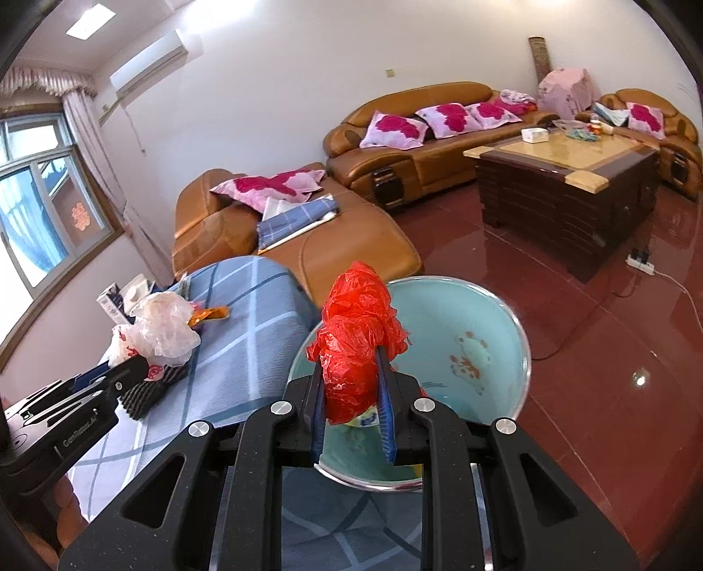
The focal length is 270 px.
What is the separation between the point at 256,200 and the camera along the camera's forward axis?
1361 millimetres

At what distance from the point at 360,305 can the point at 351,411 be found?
0.054 meters

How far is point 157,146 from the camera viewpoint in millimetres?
1881

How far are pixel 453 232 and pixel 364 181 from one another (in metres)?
0.671

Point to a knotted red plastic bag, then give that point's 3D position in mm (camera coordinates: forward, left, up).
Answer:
[356,346], at (109, -3, -24)

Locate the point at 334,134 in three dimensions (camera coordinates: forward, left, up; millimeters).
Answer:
(2117, 116, 1355)

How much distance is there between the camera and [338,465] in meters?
0.189

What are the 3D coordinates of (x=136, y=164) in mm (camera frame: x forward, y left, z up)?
(1875, 2097, 1231)

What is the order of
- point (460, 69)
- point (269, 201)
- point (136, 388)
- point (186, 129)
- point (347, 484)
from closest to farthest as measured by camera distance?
point (347, 484), point (136, 388), point (269, 201), point (186, 129), point (460, 69)

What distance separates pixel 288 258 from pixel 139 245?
6.771 feet

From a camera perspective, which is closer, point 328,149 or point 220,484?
point 220,484

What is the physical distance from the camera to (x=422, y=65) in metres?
2.091

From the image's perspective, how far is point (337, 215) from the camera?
3.718 ft

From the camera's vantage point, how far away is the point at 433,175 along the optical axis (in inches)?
69.00

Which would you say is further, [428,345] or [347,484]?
[428,345]

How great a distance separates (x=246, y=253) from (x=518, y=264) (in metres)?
1.279

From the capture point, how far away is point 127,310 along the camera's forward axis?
39.3 centimetres

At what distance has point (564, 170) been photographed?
0.709 m
